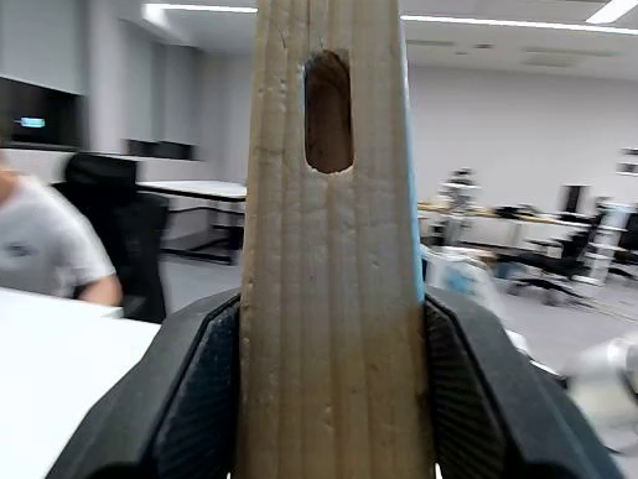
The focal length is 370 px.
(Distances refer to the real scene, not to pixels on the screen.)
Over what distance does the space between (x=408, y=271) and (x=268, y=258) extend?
0.03m

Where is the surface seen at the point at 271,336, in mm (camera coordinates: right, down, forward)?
(-10, 21, 78)

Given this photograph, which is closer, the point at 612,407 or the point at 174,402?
the point at 174,402

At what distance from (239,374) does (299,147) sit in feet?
0.18

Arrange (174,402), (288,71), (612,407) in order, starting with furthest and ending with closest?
(612,407) → (288,71) → (174,402)

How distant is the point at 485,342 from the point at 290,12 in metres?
0.09

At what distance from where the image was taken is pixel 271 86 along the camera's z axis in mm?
97

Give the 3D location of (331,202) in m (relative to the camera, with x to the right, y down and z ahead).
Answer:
(0.003, -0.008, 0.087)

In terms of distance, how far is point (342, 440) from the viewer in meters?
0.07

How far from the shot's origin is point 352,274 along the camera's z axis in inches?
3.21

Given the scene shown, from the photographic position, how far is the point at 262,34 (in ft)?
0.34

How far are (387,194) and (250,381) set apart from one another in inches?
2.00

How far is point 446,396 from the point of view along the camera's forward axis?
2.66 inches

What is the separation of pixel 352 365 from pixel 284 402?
1.6 centimetres

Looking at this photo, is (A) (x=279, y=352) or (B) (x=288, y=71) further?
(B) (x=288, y=71)

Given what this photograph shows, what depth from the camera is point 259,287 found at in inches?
3.22

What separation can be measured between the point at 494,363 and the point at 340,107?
0.07 meters

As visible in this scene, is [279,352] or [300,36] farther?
[300,36]

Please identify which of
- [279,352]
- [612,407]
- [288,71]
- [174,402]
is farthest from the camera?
[612,407]

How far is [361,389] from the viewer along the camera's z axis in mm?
74

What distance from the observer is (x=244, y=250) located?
8.6cm

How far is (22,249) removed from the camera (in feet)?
3.23

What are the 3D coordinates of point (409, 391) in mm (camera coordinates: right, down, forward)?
(18, 31, 74)
